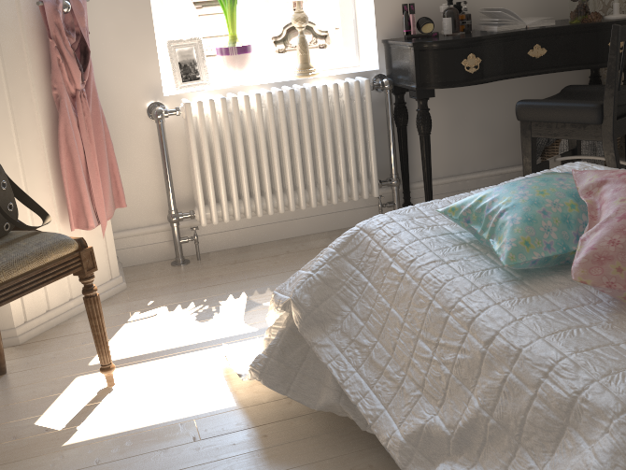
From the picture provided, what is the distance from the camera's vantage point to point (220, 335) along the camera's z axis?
2.72 meters

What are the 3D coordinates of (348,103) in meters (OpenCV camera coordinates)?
(0.15, -0.56, 3.45)

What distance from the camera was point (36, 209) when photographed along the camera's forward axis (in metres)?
2.38

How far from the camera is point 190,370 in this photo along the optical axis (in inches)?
98.3

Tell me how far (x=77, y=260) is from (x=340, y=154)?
147 centimetres

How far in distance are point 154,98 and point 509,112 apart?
65.0 inches

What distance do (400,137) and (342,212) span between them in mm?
426

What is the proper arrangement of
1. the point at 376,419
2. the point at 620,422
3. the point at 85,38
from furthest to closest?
1. the point at 85,38
2. the point at 376,419
3. the point at 620,422

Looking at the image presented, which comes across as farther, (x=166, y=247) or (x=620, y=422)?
(x=166, y=247)

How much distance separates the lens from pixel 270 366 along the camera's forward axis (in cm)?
206

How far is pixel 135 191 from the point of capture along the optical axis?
3.47m

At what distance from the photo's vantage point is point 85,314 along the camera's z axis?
3.04 m

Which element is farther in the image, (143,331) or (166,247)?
(166,247)

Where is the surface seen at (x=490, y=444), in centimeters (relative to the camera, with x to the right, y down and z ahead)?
(28, 33, 133)

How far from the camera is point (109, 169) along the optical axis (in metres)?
3.15

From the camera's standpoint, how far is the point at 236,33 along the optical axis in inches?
144

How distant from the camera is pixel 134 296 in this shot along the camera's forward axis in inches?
125

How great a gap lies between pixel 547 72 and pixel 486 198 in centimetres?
192

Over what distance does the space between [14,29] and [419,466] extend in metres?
2.03

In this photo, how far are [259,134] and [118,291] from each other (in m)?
0.84

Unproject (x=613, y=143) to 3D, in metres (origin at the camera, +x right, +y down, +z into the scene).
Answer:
(1.06, -0.32, 2.86)

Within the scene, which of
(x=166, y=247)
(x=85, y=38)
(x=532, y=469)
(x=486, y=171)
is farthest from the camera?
(x=486, y=171)
